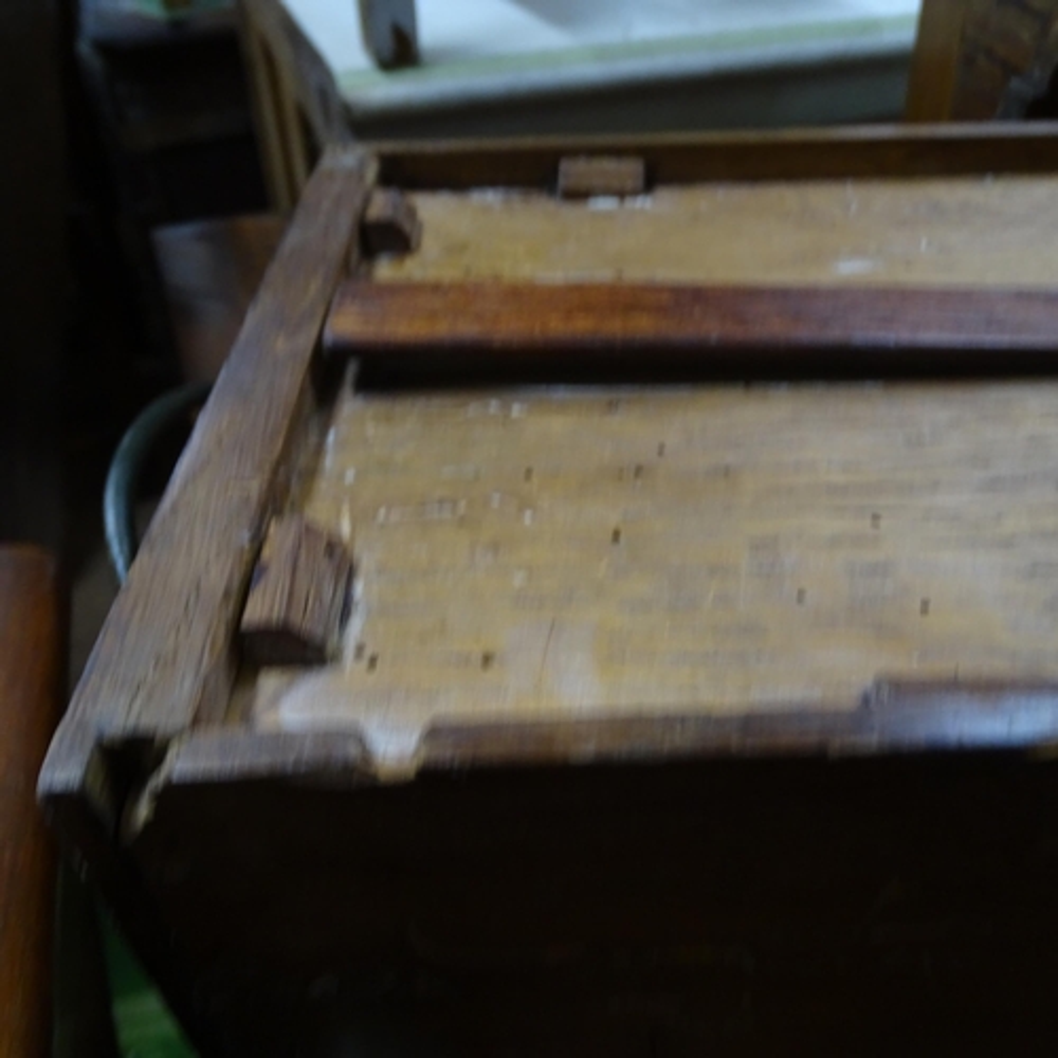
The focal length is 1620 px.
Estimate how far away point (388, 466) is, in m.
0.608
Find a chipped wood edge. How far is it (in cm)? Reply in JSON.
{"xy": [216, 498], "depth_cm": 55.7}
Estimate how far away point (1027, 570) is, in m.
0.548
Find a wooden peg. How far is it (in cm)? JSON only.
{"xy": [297, 595], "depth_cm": 52.7}
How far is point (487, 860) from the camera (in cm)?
50.7
